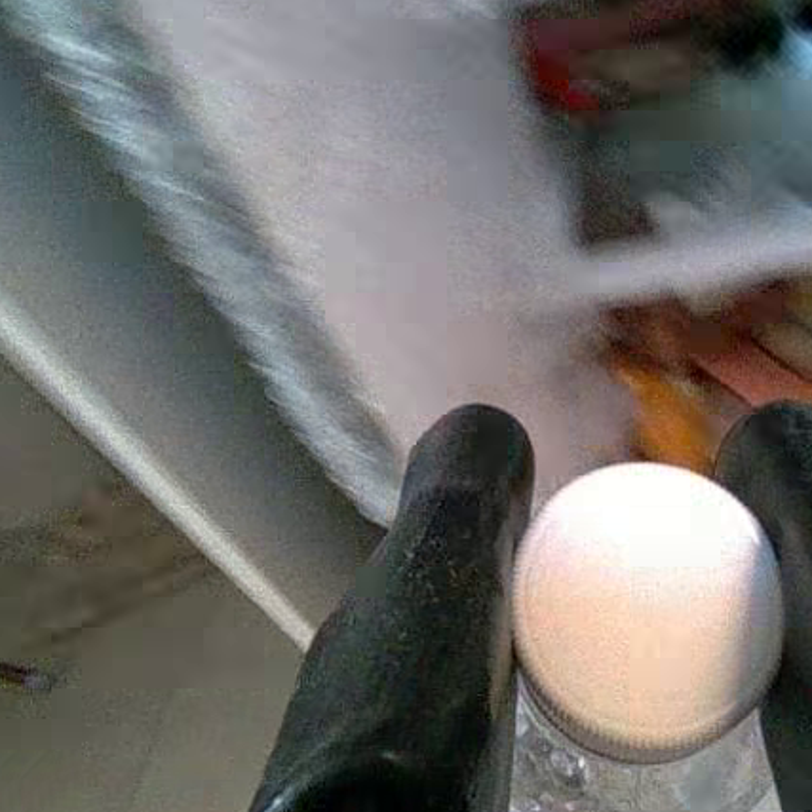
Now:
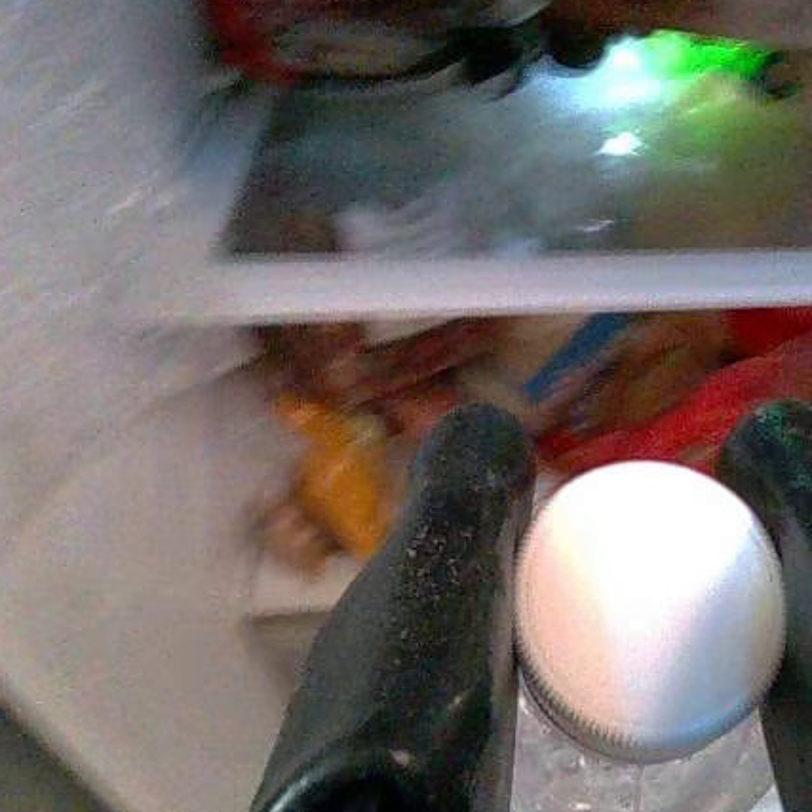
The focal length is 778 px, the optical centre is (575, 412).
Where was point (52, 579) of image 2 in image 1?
hidden
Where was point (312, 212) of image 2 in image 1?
[627, 201]
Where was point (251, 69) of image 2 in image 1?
[569, 105]
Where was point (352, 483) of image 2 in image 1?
[679, 431]
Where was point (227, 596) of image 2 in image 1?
hidden
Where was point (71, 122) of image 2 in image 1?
[475, 164]
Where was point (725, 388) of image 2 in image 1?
out of view
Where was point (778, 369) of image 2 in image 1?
out of view
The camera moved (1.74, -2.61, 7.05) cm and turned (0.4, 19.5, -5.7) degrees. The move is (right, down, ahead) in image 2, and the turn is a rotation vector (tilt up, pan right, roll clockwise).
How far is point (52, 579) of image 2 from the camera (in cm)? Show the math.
Match in image 1: hidden, so can't triangulate
Depth by eye: about 28.2 cm
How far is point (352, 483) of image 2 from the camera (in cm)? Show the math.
Match in image 1: (679, 431)
Lens distortion: small
With the camera's turn undone = (679, 431) rotated by (-0.4, -19.5, 5.7) degrees = (409, 434)
Disparity in x = 409 - 352 = 57 px
Pixels from centre = 409 - 575 = -166 px
Depth = (focal length * move right - pixels from centre * move ahead) / disparity = (778 * 1.74 - (-166) * 7.05) / 57 = (1353.72 - (-1170.3)) / 57 = 2524.02 / 57 = 44.3 cm
